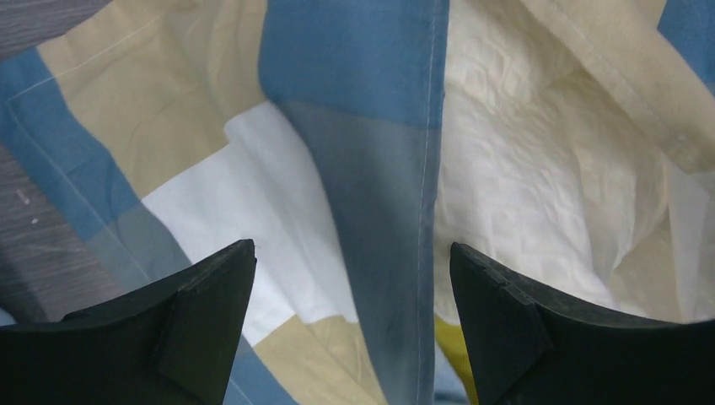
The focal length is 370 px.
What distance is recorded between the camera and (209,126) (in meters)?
0.250

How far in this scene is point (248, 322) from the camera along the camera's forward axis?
282 mm

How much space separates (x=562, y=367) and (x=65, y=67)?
305 millimetres

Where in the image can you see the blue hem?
[426, 126]

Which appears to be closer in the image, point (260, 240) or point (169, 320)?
point (169, 320)

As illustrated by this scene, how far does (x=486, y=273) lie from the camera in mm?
107

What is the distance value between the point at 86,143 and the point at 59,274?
98 mm

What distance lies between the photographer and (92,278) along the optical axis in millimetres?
262

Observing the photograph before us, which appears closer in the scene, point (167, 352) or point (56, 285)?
point (167, 352)

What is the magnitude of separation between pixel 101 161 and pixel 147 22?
9.7cm

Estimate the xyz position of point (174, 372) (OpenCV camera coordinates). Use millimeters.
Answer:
(-42, 39, 83)

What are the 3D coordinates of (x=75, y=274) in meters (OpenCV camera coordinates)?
(-0.204, 0.050, 0.260)

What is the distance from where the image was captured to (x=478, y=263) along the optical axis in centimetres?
11.5

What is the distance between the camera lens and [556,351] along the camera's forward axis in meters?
0.070

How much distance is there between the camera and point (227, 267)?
117 millimetres

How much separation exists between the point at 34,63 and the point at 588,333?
318mm

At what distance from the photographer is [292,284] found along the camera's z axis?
27.3 cm

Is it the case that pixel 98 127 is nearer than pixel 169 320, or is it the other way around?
pixel 169 320
